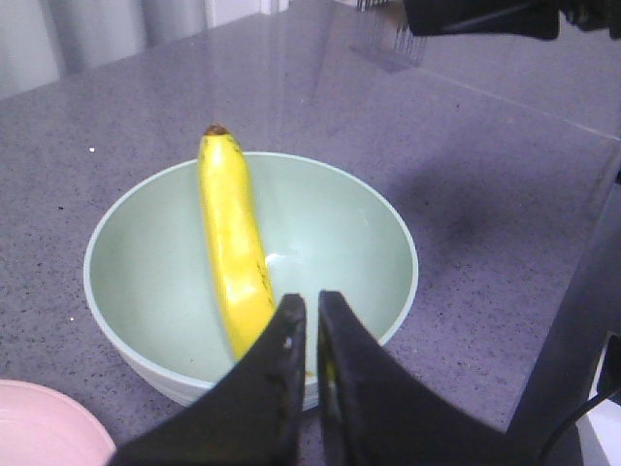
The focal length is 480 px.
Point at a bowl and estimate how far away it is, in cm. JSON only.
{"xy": [333, 235], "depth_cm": 37.8}
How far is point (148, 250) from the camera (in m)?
0.335
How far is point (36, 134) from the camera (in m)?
0.509
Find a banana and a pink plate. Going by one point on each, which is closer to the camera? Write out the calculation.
Banana: at (243, 285), depth ~ 32.6 cm
Pink plate: at (46, 427), depth ~ 27.8 cm
Comparison: 27.8 < 32.6
Closer to the camera: pink plate
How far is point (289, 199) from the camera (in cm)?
38.7
